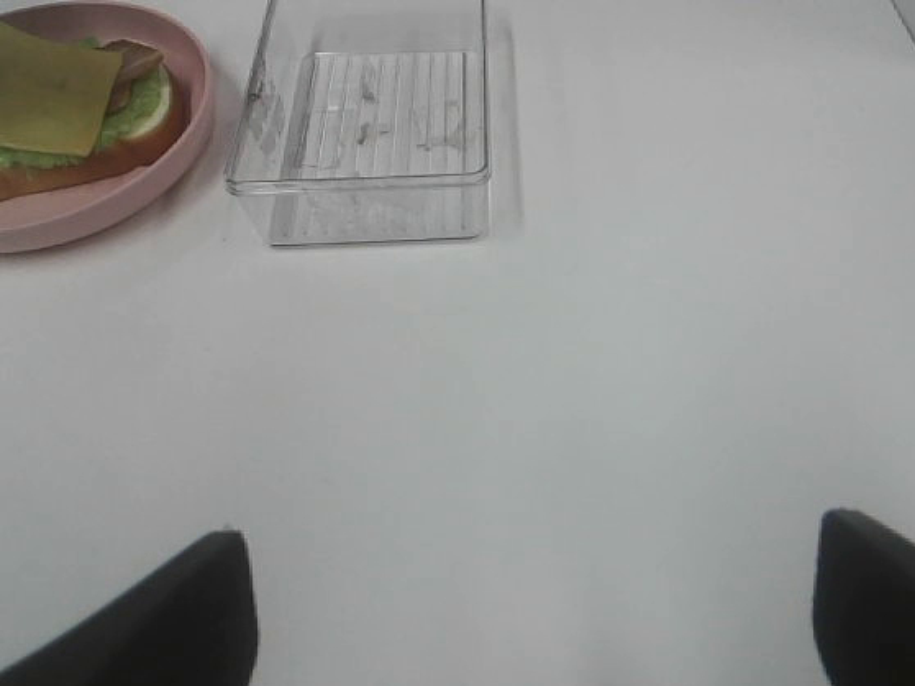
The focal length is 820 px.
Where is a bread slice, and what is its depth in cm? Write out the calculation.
Pixel: (154, 135)
Endpoints: (25, 195), (183, 103)
Span in pixels = sqrt((183 - 25)**2 + (195 - 103)**2) = 183 px
Actual span ~ 10.1 cm
Distance = focal length * actual span / span in pixels = 820 * 10.1 / 183 = 45.3 cm
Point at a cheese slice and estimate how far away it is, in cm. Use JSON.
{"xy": [56, 86], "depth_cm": 47.4}
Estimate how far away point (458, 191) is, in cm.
41.4
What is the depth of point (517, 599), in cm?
33.2
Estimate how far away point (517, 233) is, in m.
0.45
